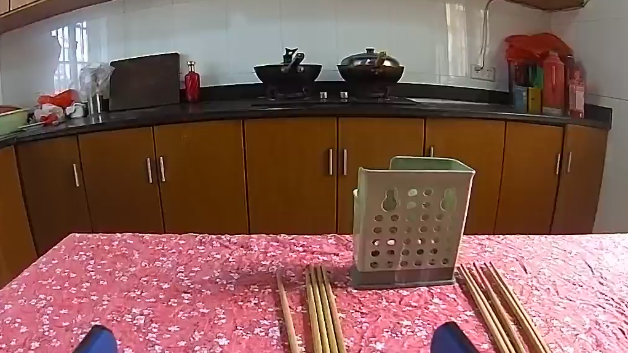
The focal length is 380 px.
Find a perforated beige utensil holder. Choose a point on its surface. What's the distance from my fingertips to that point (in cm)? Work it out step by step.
Where the fingertips would meet: at (275, 322), depth ≈ 13.1 cm
Perforated beige utensil holder: at (409, 209), depth ≈ 39.6 cm
Ahead = object depth − fingertip depth = 39.6 − 13.1 = 26.5 cm
Right of the fingertips ≈ 14.5 cm
Down from the fingertips ≈ -5.0 cm
Distance = √(ahead² + right² + down²) = √(26.5² + 14.5² + (-5.0)²) = 30.6 cm
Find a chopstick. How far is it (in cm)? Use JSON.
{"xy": [290, 328], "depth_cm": 36.2}
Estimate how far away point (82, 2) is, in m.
1.69
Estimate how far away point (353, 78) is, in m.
1.65
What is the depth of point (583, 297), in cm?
36.6
